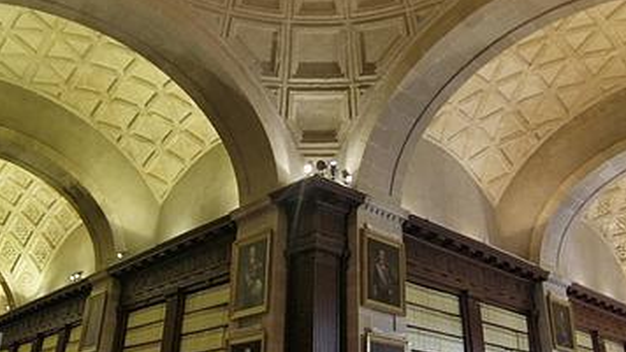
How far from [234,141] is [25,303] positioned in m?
9.89

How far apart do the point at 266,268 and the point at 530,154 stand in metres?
6.27

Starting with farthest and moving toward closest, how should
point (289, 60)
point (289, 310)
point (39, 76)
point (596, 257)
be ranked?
1. point (596, 257)
2. point (39, 76)
3. point (289, 60)
4. point (289, 310)

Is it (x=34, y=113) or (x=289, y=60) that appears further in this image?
(x=34, y=113)

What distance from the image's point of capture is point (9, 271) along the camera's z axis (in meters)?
15.6

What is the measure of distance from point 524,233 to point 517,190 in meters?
0.85

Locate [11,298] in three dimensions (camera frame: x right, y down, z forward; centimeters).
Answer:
(-868, 353, 1565)

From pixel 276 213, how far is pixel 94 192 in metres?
5.23

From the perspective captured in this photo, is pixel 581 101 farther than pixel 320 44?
Yes

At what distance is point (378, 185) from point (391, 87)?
57.0 inches

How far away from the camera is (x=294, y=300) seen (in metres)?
7.25

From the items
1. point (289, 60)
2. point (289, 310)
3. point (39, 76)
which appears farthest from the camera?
point (39, 76)

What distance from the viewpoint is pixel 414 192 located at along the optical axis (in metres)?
9.44

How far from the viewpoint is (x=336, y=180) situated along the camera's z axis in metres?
7.95

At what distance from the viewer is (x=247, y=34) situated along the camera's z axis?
28.0ft

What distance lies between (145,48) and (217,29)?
3.57ft

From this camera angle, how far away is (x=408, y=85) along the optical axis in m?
8.20

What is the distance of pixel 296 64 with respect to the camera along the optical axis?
8.70 meters

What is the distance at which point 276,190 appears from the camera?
25.7 ft

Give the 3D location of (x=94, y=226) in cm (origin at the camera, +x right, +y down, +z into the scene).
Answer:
(-464, 108, 1167)

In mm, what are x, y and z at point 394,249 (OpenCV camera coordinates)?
(1189, 1073, 8043)

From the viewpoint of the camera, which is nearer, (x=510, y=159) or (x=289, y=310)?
(x=289, y=310)

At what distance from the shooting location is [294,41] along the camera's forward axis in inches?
342
